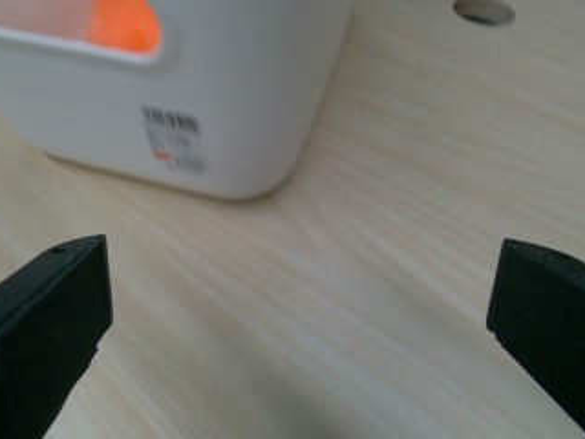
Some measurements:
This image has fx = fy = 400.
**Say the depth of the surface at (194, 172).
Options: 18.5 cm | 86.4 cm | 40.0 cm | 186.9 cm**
18.5 cm

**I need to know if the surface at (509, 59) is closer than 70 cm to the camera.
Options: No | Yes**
Yes

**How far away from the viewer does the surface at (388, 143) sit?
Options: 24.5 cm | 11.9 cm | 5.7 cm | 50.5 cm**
24.5 cm

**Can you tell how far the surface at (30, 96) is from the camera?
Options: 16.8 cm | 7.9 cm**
16.8 cm

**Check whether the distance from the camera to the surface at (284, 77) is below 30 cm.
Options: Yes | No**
Yes

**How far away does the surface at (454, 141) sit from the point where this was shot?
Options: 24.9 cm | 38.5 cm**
24.9 cm

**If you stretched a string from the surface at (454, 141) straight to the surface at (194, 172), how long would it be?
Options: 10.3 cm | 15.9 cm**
15.9 cm

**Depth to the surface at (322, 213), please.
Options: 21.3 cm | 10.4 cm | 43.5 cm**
21.3 cm

